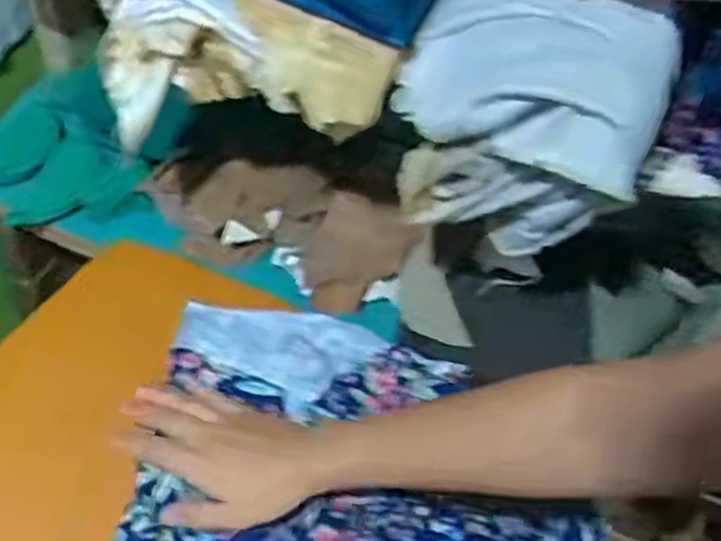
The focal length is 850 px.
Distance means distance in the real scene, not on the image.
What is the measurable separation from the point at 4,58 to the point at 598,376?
2.755 feet

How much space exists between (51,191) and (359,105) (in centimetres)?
42.6

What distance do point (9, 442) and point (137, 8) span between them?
38.9 cm

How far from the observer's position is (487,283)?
87.0 centimetres

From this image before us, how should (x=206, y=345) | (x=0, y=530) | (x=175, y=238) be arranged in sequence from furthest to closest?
(x=175, y=238) > (x=0, y=530) > (x=206, y=345)

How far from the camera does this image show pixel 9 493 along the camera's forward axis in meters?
0.747

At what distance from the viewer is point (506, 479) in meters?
0.484

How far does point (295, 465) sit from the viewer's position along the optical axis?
554 mm

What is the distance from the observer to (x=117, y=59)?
26.43 inches

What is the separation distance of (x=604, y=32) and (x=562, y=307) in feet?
1.136

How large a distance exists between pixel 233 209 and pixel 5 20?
355 millimetres

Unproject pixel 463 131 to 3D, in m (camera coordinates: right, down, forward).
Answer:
(0.073, -0.099, 0.608)

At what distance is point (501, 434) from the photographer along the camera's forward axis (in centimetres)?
47.2

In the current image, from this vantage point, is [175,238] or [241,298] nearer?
[241,298]

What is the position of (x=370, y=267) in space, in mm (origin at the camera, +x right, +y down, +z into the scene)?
(10, -3, 872)

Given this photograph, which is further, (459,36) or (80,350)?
(80,350)

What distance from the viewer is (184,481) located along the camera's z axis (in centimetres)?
57.9

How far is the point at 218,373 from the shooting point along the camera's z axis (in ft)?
2.134

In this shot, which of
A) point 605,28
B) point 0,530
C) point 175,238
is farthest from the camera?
point 175,238

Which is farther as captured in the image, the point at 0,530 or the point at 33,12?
the point at 33,12

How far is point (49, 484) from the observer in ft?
2.501

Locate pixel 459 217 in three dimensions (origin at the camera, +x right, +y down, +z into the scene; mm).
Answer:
(77, -41, 664)

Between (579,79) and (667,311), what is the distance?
0.353 m
